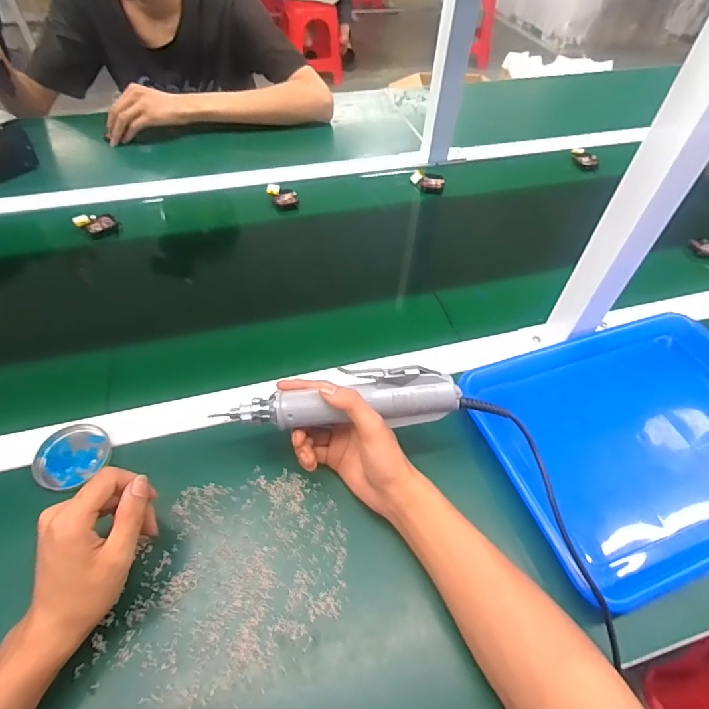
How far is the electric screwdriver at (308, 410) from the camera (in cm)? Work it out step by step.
Edges: (214, 414), (459, 408)
True size parallel to the image plane ≈ 21.3 cm
Size in pixels = sqrt((459 - 214)^2 + (414 - 408)^2) = 245 px
Focal length ≈ 460 px
Distance from the camera = focal length * true size / size in pixels = 460 * 21.3 / 245 = 40.0 cm
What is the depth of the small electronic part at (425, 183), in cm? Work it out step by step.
Edges: (410, 178), (444, 187)
True size parallel to the image plane ≈ 6.1 cm
Size in pixels = sqrt((444 - 410)^2 + (187 - 178)^2) = 35 px
Distance from the camera = focal length * true size / size in pixels = 460 * 6.1 / 35 = 80.2 cm
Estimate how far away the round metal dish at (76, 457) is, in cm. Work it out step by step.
Edges: (34, 457), (110, 457)
True size parallel to the image plane ≈ 7.3 cm
Size in pixels = 110 - 34 = 76 px
Distance from the camera = focal length * true size / size in pixels = 460 * 7.3 / 76 = 44.2 cm
